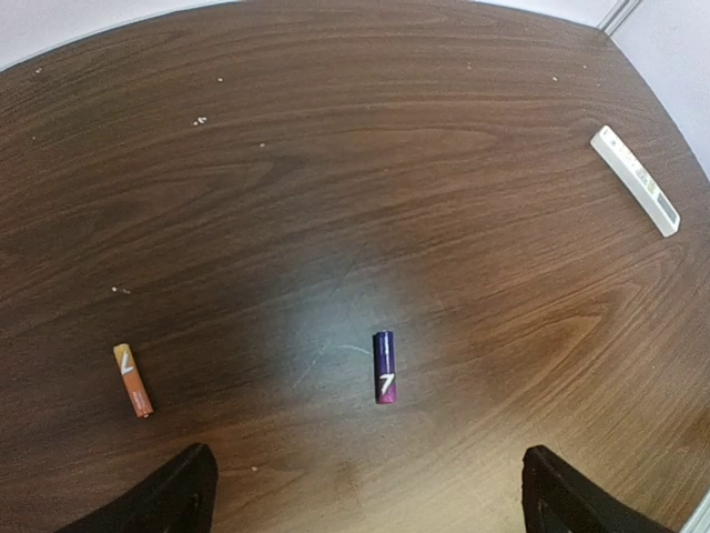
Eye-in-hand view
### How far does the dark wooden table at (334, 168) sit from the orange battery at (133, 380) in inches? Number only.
7.7

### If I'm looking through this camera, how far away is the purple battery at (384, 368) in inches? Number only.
8.6

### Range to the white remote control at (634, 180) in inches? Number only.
13.3

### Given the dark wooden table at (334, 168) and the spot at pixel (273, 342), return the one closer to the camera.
spot at pixel (273, 342)

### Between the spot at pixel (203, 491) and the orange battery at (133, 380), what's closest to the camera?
spot at pixel (203, 491)

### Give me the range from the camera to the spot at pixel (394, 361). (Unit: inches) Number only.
9.0

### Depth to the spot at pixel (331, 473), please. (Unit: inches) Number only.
7.8

